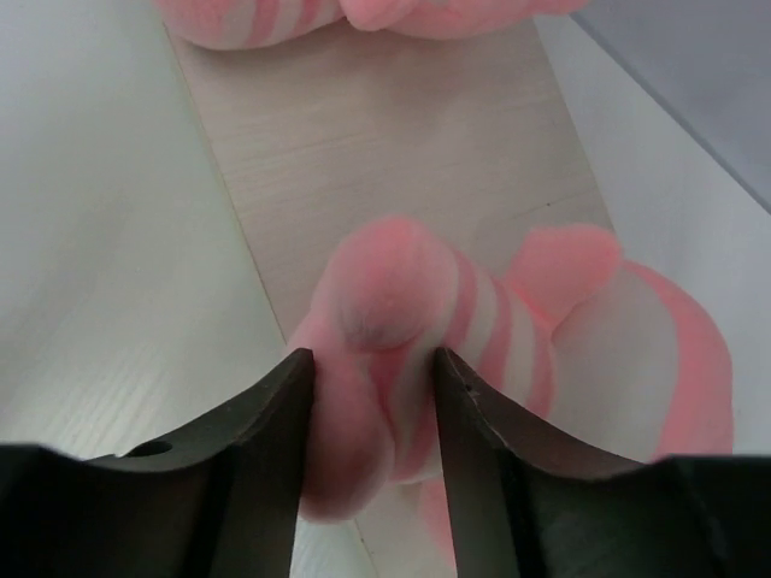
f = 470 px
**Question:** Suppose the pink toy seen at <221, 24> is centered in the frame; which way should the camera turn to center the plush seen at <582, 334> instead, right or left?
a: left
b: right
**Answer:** b

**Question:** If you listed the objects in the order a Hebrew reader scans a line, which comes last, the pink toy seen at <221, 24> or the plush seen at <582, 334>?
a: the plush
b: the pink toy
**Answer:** b

